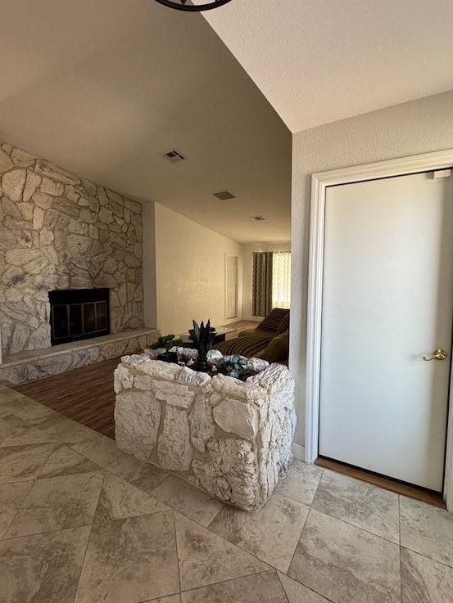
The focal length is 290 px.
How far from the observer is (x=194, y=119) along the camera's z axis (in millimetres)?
2912

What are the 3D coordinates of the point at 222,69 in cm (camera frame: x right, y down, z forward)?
(-4, -188, 228)

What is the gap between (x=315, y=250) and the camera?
1913 mm

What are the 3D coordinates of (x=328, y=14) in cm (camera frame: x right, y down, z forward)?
(42, -119, 117)

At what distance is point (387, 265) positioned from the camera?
178 centimetres

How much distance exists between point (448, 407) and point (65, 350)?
4.17 metres

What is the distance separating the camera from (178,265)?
19.5ft

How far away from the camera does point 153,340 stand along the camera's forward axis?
5.35 meters

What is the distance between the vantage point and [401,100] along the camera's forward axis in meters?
1.60

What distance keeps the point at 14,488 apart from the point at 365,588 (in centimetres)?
196

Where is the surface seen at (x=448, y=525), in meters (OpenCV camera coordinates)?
(1.16, 1.17, 1.60)

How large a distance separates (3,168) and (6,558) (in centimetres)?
406

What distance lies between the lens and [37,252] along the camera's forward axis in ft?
12.9

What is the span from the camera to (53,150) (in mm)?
3622

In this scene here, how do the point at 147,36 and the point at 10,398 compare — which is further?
the point at 10,398

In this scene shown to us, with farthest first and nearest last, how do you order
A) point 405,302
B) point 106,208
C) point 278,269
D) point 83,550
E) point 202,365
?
point 278,269
point 106,208
point 202,365
point 405,302
point 83,550

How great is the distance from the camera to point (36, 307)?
3981 mm

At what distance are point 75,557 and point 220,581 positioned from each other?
2.24ft

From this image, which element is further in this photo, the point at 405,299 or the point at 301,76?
the point at 405,299

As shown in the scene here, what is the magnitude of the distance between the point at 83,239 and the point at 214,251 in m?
3.24

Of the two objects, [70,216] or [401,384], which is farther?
[70,216]

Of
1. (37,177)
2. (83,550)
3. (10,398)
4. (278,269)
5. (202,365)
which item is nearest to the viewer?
(83,550)

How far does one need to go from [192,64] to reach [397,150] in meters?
1.71
